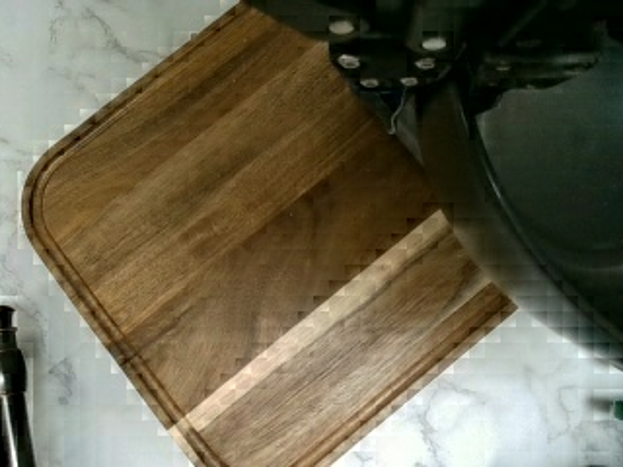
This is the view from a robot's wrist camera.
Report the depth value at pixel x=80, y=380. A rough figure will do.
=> I'd estimate 442 millimeters.
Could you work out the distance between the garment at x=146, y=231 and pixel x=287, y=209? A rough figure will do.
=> I don't see the garment anywhere in the frame.
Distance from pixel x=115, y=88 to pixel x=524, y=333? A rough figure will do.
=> They're about 366 millimeters apart.
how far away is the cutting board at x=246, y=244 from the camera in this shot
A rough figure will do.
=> Estimated at 446 millimeters.
